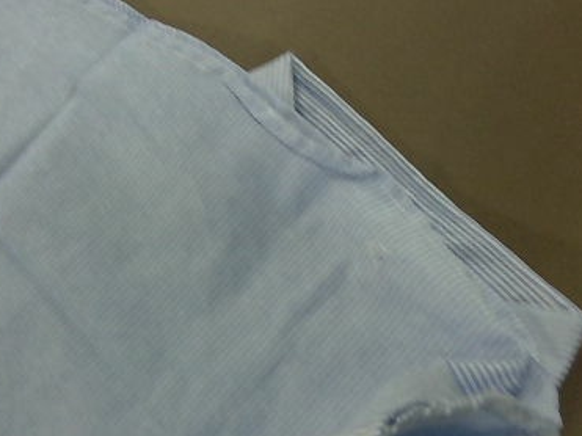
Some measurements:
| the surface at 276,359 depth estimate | 307 mm |
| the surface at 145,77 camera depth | 327 mm |
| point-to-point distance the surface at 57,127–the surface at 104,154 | 28 mm |
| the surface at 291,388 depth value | 304 mm |
